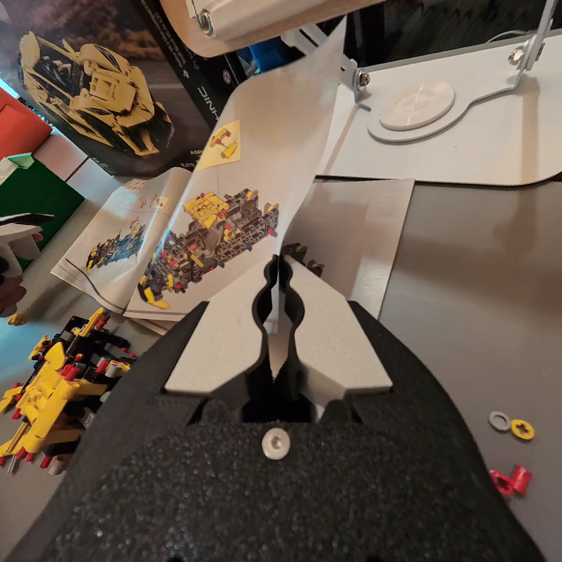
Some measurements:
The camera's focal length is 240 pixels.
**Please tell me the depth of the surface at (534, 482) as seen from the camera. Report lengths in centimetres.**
around 10.2 cm

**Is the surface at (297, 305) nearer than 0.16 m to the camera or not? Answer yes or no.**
yes

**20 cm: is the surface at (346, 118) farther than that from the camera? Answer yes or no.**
yes

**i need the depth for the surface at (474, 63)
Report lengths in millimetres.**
around 221 mm

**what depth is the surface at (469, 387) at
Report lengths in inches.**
around 4.9 in

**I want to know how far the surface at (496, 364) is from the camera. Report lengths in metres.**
around 0.125 m

